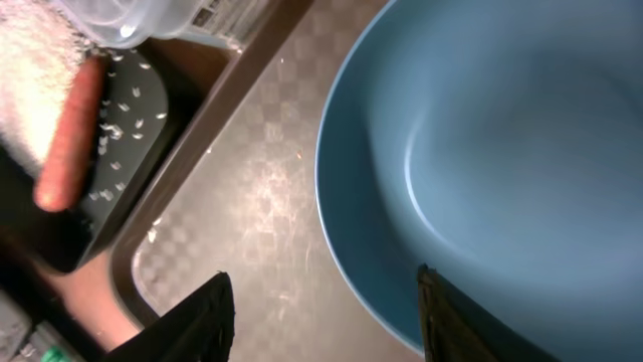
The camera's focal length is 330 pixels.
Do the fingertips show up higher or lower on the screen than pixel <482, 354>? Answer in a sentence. In the picture, the fingertips appear higher than pixel <482, 354>.
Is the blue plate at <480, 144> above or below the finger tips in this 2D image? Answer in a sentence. In the 2D image, the blue plate at <480, 144> is above the finger tips.
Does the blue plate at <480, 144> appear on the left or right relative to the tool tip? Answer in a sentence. The side of the gripper that the blue plate at <480, 144> is on is the right.
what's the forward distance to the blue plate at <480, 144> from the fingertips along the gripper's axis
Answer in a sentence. Counting only the direction the gripper points, the blue plate at <480, 144> is ahead of the jaw tips by 101 millimetres.
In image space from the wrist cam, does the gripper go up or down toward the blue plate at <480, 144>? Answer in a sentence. For the fingers to point right at the blue plate at <480, 144>, the wrist-cam view says move up.
